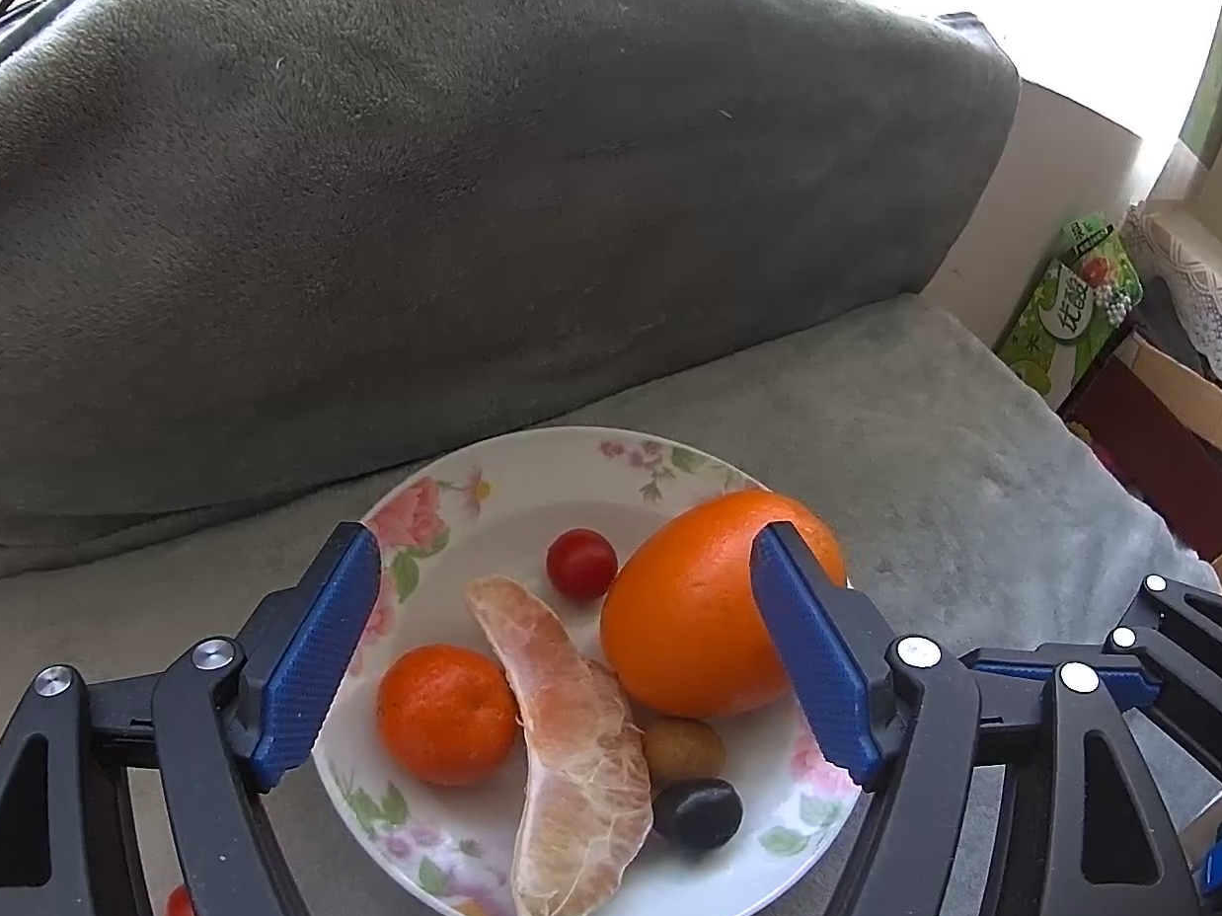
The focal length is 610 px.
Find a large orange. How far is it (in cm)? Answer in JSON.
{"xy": [684, 634], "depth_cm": 14.5}
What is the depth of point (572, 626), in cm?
19.2
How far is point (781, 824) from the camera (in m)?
0.13
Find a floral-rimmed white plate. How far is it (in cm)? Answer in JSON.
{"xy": [487, 508], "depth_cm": 20.8}
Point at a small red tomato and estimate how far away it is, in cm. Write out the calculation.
Location: (579, 562)
Edges: (557, 589), (606, 540)
Span in pixels = sqrt((606 - 557)^2 + (589 - 540)^2) = 69 px
Physical span: about 2.3 cm
Distance from the camera = focal length * physical span / span in pixels = 610 * 2.3 / 69 = 20.3 cm
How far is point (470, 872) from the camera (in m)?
0.12
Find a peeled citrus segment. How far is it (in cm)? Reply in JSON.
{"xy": [585, 802], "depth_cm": 12.3}
